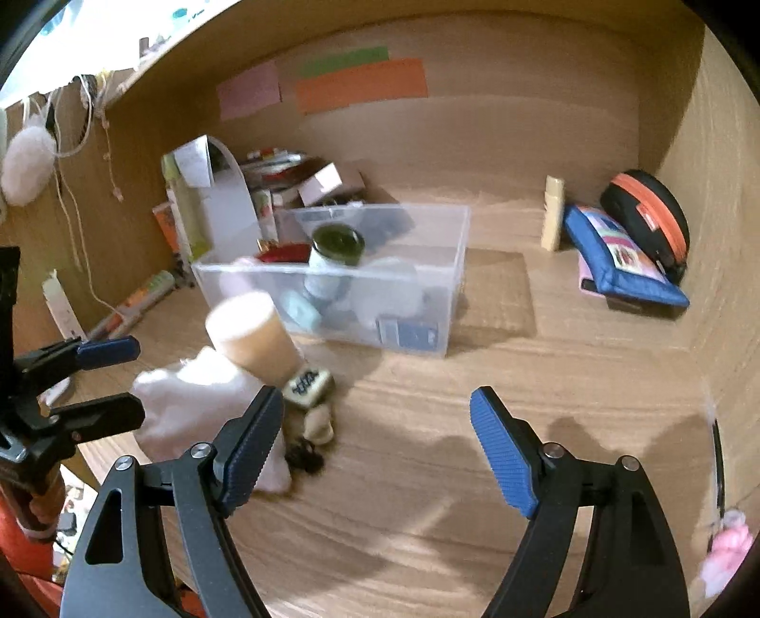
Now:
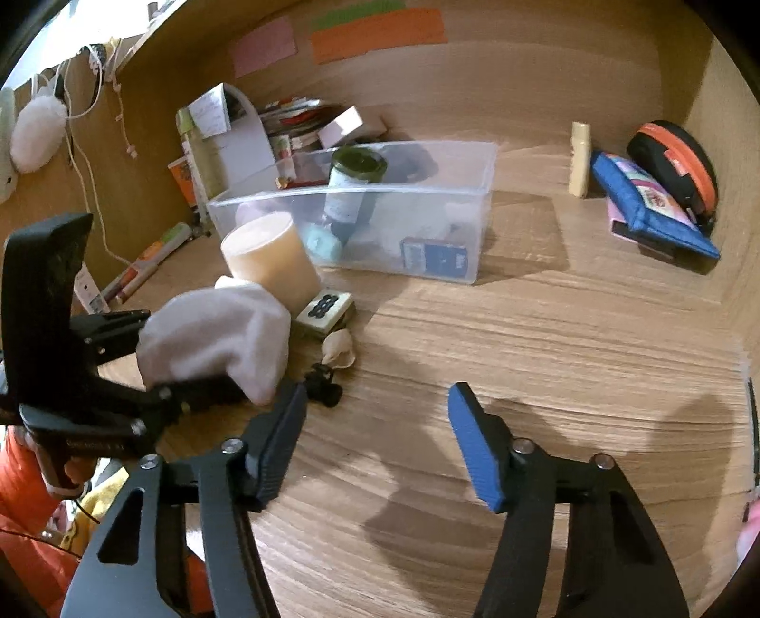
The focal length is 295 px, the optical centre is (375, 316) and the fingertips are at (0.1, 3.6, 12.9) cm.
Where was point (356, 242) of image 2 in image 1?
[334, 313]
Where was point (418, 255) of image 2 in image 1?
[392, 332]
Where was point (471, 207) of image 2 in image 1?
[443, 286]
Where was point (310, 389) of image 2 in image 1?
[292, 459]
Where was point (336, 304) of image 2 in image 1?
[316, 382]
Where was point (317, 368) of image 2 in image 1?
[301, 441]
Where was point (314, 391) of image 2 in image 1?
[296, 461]
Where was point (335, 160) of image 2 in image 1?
[314, 240]
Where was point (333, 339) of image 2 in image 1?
[314, 415]
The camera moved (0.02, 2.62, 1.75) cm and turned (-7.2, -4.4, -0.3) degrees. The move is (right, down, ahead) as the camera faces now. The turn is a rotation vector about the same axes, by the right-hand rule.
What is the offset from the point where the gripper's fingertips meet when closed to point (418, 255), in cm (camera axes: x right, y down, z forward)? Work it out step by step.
Same point in image 1: (392, 332)
Lens distortion: small
Without the rotation = (392, 332) rotated by (7.2, 4.4, 0.3) degrees = (415, 295)
Shift in y = 295 - 255 = 40 px
Pixels from centre = 295 - 316 = -21 px
Depth = (focal length * move down - pixels from centre * move ahead) / shift = (295 * 2.62 - (-21) * 1.75) / 40 = (772.9 - (-36.75)) / 40 = 809.65 / 40 = 20.2 cm
Right of the camera = (x - centre x) * depth / focal length = (418 - 375) * 20.2 / 295 = 2.9 cm
Down from the camera = (y - centre y) * depth / focal length = (255 - 316) * 20.2 / 295 = -4.2 cm
From the fingertips = (right, down, depth) - fingertips = (2.9, -4.2, 20.2) - (0.1, 3.6, 12.9) = (2.8, -7.8, 7.3) cm
Is that point where the fingertips would close? no
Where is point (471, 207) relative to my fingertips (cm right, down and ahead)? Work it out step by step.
Same point in image 1: (443, 286)
Lens distortion: too large to triangulate
Depth by eye ≈ 16.0 cm
Right of the camera ≈ 5.7 cm
Down from the camera ≈ -6.5 cm
From the fingertips = (right, down, depth) - fingertips = (5.7, -6.5, 16.0) - (0.1, 3.6, 12.9) = (5.6, -10.1, 3.1) cm
Is that point where the fingertips would close? no
